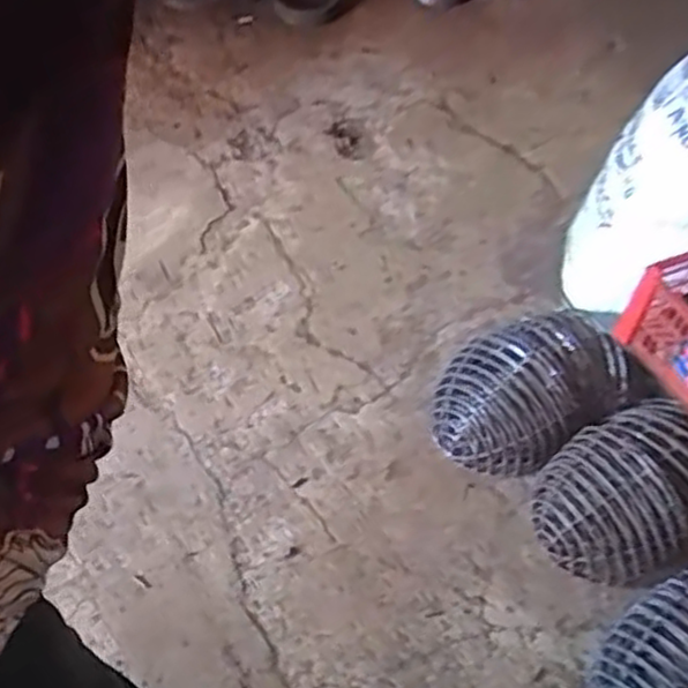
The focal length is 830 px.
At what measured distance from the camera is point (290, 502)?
1.324m

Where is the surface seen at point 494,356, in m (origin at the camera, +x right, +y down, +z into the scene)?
(0.243, 0.024, 1.382)

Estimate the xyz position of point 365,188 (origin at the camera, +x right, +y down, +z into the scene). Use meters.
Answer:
(0.039, -0.299, 1.735)

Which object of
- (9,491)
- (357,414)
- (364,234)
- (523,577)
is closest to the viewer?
(9,491)

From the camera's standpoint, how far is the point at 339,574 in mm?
1251

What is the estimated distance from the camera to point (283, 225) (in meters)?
1.666

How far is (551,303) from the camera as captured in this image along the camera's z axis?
62.24 inches

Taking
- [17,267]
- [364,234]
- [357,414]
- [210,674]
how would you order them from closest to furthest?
[17,267] < [210,674] < [357,414] < [364,234]

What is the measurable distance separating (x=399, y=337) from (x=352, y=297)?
137 mm

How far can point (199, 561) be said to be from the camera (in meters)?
1.252

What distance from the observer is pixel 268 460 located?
1387mm

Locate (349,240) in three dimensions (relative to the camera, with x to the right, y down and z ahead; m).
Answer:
(0.007, -0.193, 1.673)

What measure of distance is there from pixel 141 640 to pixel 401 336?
71.0 centimetres

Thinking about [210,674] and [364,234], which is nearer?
[210,674]

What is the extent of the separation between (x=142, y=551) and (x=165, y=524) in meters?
0.057

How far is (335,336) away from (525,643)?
0.649 metres

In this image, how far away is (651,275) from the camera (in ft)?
4.122

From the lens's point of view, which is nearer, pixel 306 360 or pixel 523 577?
pixel 523 577

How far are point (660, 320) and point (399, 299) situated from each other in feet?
1.636

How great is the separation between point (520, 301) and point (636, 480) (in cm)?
45.7

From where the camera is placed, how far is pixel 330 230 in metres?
1.687

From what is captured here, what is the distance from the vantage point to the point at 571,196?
68.47 inches
